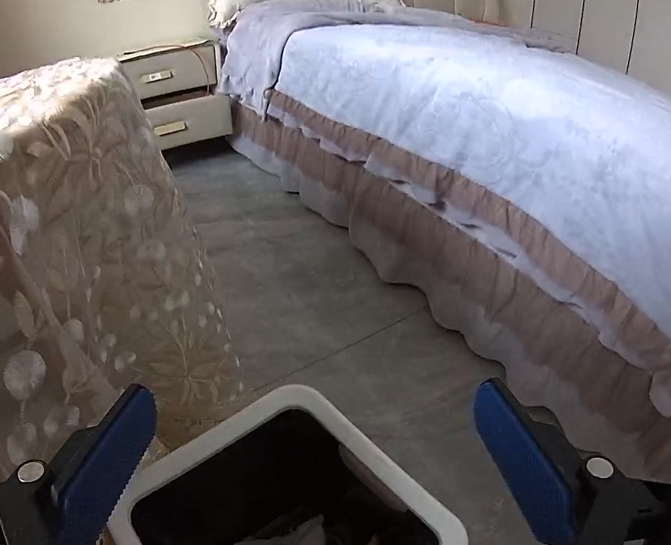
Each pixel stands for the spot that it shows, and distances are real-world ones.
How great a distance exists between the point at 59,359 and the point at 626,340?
543mm

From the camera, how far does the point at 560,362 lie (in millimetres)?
508

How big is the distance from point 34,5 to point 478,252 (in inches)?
67.36

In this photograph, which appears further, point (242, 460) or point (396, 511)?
point (242, 460)

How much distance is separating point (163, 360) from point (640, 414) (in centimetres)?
57.9

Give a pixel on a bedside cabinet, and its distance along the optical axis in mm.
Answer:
[178, 82], 1170 mm

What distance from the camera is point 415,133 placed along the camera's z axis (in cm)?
63.1

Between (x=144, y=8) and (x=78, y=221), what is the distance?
5.146ft

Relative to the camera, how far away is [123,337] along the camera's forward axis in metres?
0.291

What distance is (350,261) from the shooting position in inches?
36.02

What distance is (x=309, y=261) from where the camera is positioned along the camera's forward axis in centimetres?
91.2

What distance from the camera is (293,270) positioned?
0.883 meters

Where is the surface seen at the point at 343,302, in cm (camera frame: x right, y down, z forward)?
(1.7, 6.1, 81.1)

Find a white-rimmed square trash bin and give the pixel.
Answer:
(448, 538)

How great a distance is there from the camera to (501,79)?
19.51 inches

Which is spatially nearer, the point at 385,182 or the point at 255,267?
the point at 385,182

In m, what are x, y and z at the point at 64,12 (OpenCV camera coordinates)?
(-1.027, -1.019, 1.005)

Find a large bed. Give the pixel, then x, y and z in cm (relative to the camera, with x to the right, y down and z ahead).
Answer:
(542, 166), at (26.8, -13.8, 45.0)

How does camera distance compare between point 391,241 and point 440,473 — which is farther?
point 391,241

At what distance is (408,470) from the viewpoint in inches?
20.91
